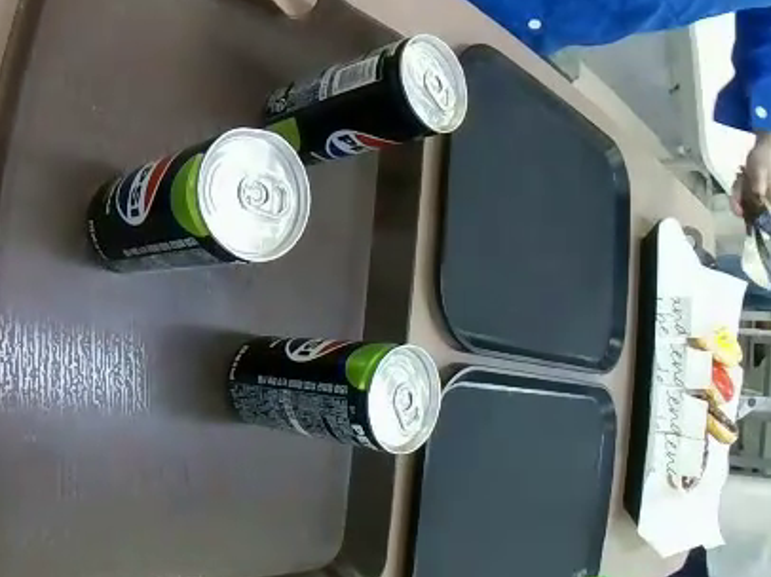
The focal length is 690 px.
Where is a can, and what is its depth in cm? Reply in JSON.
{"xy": [367, 395], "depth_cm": 30.3}
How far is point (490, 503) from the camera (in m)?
0.584
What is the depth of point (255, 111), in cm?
38.4
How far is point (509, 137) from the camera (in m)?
0.568
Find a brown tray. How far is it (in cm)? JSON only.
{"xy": [105, 481], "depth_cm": 33.8}
